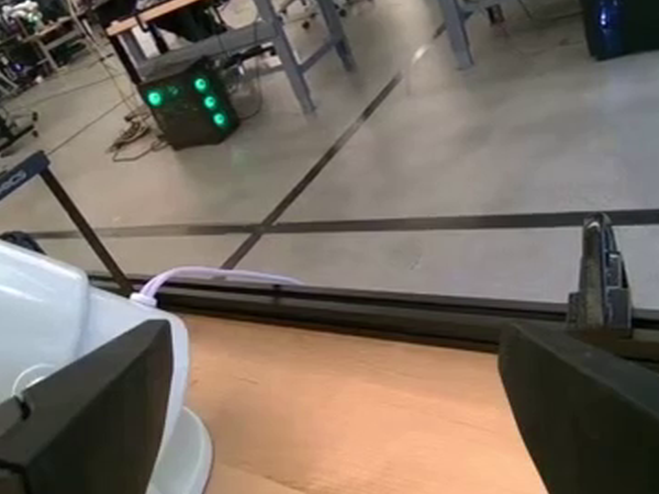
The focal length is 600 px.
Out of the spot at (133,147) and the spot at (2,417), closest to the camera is the spot at (2,417).
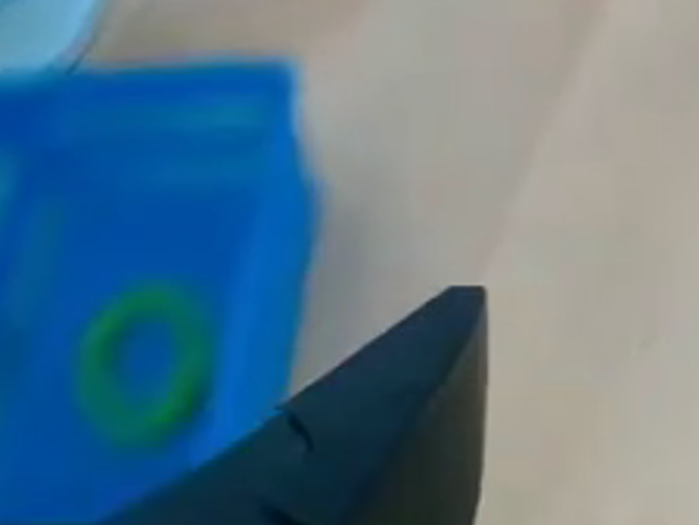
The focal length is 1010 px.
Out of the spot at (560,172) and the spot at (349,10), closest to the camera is the spot at (560,172).
